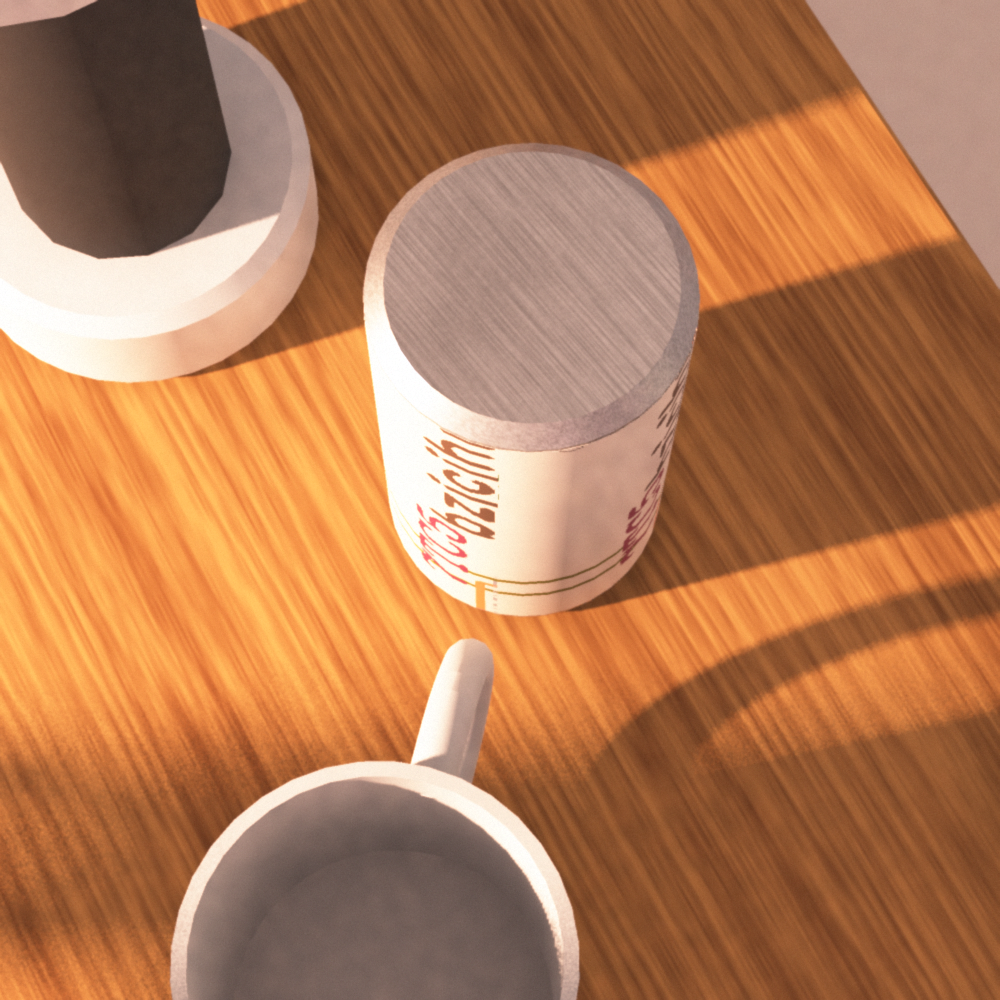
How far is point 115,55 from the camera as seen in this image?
45.0 centimetres

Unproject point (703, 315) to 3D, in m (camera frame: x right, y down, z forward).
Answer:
(0.052, -0.047, 0.564)

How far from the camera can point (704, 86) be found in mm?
586

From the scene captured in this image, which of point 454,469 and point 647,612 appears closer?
point 454,469

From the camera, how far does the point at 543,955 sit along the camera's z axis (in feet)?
1.665

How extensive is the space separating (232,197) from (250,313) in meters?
0.029

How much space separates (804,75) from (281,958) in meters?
0.264

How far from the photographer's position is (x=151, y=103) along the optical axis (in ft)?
1.552

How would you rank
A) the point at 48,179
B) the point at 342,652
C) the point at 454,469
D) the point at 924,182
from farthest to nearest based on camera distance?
1. the point at 924,182
2. the point at 342,652
3. the point at 48,179
4. the point at 454,469

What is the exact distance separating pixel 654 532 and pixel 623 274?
0.405 feet

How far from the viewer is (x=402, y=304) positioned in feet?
1.416

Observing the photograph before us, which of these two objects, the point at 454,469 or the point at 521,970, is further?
the point at 521,970

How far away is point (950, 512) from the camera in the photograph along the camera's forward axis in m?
0.547

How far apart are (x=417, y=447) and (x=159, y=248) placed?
0.114 meters

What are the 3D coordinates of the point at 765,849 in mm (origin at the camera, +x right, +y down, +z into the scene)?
(62, 81, 520)

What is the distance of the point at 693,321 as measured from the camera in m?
0.434

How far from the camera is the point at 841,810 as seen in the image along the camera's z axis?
52.3 cm
